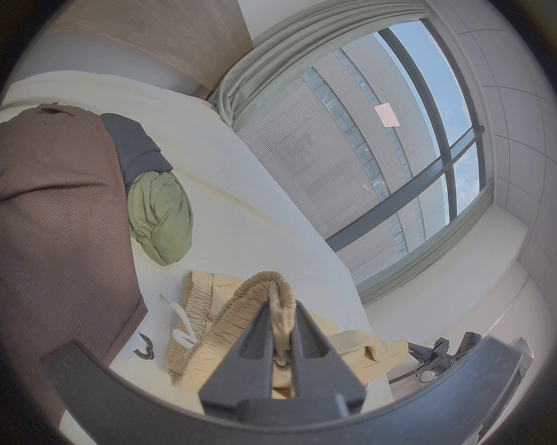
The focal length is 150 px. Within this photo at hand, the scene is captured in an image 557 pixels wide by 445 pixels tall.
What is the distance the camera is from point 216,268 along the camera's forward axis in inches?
8.90

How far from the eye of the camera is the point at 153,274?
14.1cm

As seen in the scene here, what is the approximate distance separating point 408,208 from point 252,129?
161.4cm

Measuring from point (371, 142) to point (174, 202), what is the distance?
1.39 metres

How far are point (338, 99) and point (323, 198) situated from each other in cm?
81.0

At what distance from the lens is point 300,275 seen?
459 millimetres

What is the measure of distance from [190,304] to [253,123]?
3.799 ft

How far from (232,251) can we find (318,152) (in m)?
1.08

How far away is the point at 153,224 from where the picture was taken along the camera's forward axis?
0.483ft

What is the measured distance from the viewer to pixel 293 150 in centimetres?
107.5

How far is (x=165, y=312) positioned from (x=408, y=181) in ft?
5.98

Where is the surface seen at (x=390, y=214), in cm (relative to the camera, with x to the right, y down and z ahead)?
(100.8, -7.9, 116.7)

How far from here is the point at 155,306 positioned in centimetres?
12.2

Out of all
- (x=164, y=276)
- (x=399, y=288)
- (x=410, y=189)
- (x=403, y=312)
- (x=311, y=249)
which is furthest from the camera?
(x=399, y=288)

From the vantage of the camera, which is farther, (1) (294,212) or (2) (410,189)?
(2) (410,189)

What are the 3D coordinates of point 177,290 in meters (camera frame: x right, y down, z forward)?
(-0.125, 0.084, 0.155)

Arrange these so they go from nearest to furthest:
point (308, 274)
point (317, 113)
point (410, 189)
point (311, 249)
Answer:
point (308, 274) → point (311, 249) → point (317, 113) → point (410, 189)

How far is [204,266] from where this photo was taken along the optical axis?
8.23 inches

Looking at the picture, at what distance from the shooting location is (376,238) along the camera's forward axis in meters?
1.39

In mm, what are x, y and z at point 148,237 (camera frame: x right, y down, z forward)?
(-153, 17, 143)

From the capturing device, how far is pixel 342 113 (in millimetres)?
922

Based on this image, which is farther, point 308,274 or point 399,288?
point 399,288

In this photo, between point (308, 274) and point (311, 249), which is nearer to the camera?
point (308, 274)
